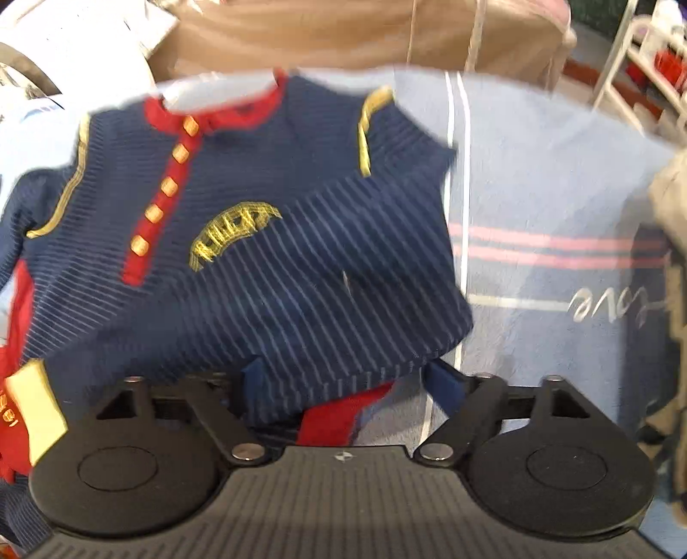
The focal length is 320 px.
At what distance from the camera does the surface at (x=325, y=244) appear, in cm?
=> 15.3
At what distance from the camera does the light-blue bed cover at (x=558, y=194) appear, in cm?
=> 17.2
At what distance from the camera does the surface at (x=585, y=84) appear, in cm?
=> 129.3
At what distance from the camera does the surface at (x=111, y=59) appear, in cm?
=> 58.1
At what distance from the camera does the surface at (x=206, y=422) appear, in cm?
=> 6.4
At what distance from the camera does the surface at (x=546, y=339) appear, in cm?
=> 13.7
